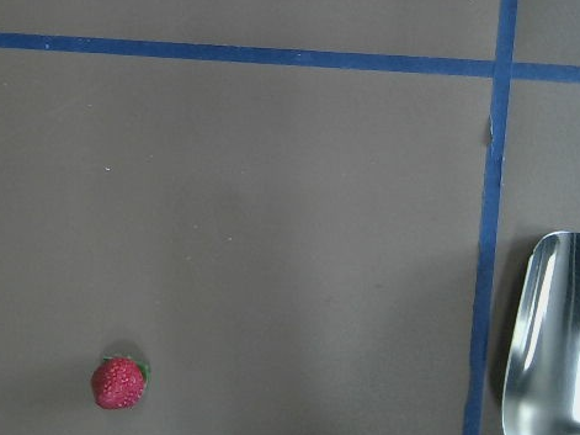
Query: Is the strawberry's width under 1.5 centimetres? True or false?
Result: false
